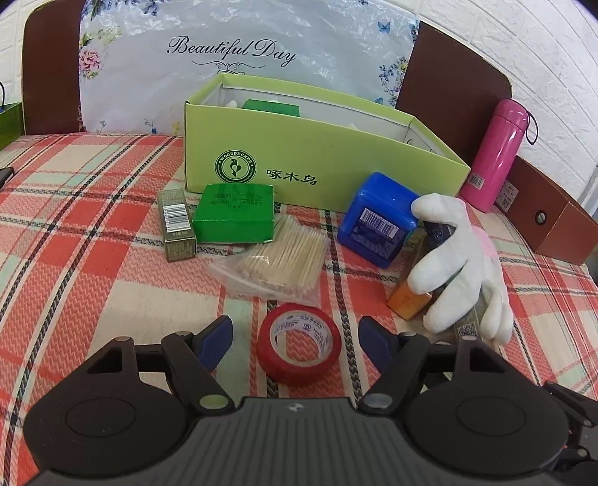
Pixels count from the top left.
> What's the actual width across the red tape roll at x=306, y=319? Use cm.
Around 4.6 centimetres
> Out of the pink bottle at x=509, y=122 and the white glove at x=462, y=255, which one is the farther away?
The pink bottle
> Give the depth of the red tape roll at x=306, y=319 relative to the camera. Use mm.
Around 165 millimetres
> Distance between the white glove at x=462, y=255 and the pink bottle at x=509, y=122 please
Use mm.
Around 311 millimetres
